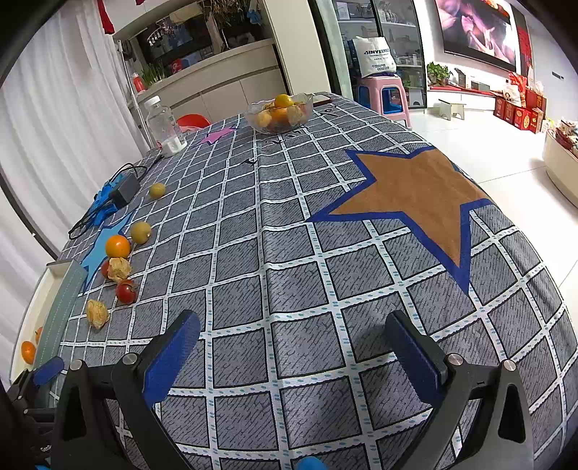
Q: Could you estimate how far the spot at 412,185 is from the camera? (Unit: cm) Digits only.
A: 17.5
Q: For this image, determine the depth of the spot at 424,93. (Unit: cm) Digits only.
A: 149.6
Q: Quick one: depth of the spot at 452,259? (Unit: cm) Digits only.
A: 12.0
Q: the spot at 340,114 vs the spot at 361,66, which is further away
A: spot at 361,66
